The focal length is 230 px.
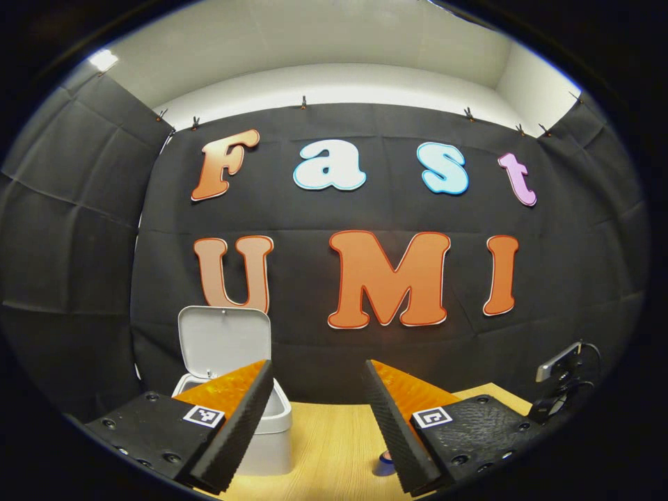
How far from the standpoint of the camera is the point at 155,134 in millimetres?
711

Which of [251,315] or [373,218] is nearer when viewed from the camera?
[251,315]

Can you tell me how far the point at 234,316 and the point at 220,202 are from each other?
547 mm

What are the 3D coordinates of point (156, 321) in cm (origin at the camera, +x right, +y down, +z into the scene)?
(-70.4, 32.5, 63.4)

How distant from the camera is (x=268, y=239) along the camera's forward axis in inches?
27.58

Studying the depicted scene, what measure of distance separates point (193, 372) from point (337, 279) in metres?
0.513

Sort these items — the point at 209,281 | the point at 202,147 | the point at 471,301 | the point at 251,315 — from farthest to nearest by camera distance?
the point at 202,147 → the point at 209,281 → the point at 471,301 → the point at 251,315

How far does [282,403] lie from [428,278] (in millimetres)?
565

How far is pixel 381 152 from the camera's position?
2.463 feet

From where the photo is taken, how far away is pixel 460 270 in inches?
25.28

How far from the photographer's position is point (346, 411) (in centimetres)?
63.0

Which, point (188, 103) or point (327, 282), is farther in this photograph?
point (188, 103)

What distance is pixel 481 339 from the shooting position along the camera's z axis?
2.019ft

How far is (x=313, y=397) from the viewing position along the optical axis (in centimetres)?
65.3

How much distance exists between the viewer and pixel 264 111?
871 millimetres

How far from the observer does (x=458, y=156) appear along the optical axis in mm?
715

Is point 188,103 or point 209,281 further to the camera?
point 188,103

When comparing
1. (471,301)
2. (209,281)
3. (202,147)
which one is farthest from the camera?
(202,147)

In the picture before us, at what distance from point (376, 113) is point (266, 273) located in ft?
2.838

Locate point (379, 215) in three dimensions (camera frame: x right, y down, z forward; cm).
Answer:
(15.1, -13.1, 71.2)

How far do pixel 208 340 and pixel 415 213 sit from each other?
0.728 meters

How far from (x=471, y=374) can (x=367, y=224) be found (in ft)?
2.562

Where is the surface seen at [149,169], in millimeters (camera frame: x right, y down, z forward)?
(-886, -460, 732)
